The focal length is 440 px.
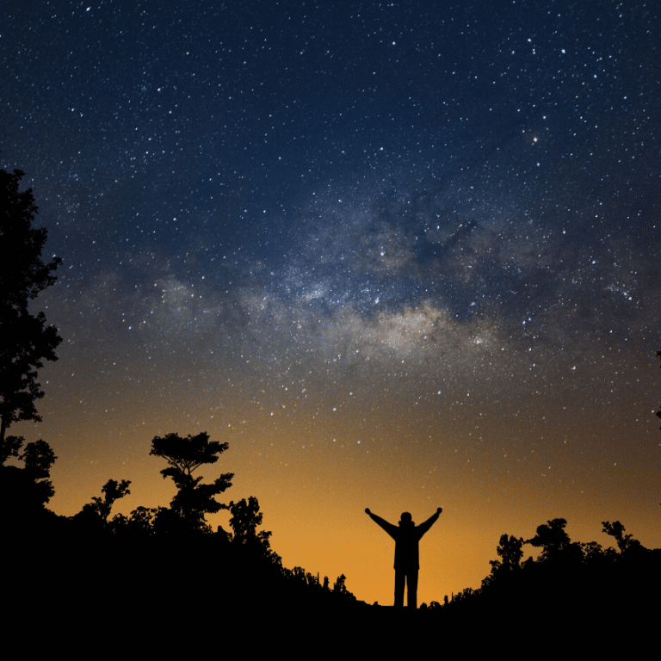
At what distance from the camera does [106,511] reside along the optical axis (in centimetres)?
3875

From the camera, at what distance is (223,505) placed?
100 ft

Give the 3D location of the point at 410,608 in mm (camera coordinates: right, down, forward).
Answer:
(1450, 5070, 7926)

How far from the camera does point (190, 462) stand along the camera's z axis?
102 ft

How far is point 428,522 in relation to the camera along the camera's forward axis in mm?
8281

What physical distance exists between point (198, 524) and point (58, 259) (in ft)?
63.1

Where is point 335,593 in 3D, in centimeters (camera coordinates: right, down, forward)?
(11, 639, 1057)

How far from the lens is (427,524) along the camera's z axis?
8227mm

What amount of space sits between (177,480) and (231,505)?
4701 millimetres

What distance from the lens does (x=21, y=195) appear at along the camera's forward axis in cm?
1839

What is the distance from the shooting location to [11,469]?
619 inches

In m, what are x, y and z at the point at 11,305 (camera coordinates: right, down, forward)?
(-13.18, -1.05, 17.98)

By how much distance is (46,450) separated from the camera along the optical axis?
19828 millimetres

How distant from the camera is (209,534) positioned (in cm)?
2761
